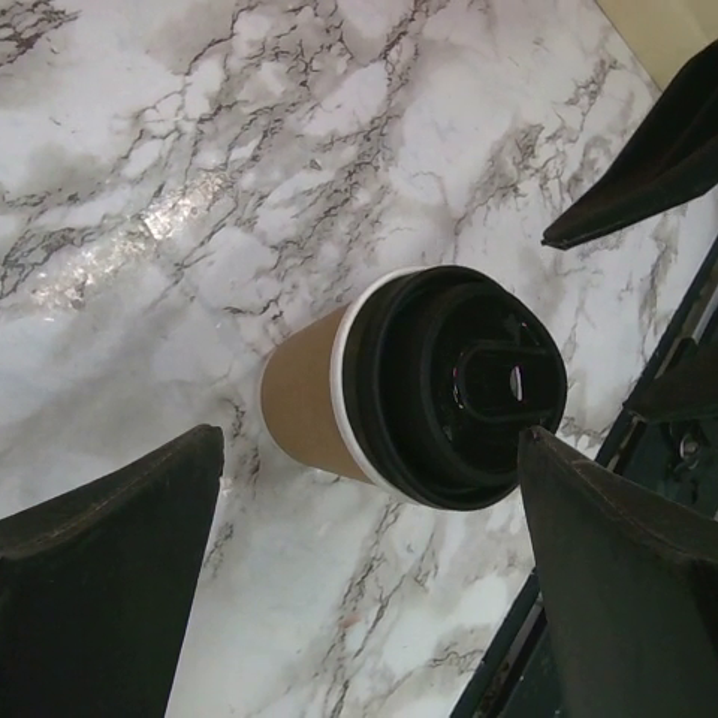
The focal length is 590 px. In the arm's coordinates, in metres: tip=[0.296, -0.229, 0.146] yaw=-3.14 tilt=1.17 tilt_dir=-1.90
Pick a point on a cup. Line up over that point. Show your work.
Cup: pixel (302, 395)
Going straight down, the gripper lands at: (194, 453)
Error right in the image ≈ 0.018 m
Error up in the image ≈ 0.020 m
Image right, in the arm's axes = (cos(yaw), sin(yaw)) = (cos(-3.14), sin(-3.14)) = (-1.000, -0.002)
Image up, in the arm's axes = (-sin(yaw), cos(yaw)) = (0.002, -1.000)
Move = error right · image right + error up · image up = 0.018 · (-1.000, -0.002) + 0.020 · (0.002, -1.000) = (-0.018, -0.020) m
Goal = tip + move = (0.296, -0.229) + (-0.018, -0.020) = (0.278, -0.249) m
Distance to move = √((-0.018)² + (-0.020)²) = 0.027 m
Lined up before the move (within 0.02 m)? 0.027 ≥ 0.02, so no
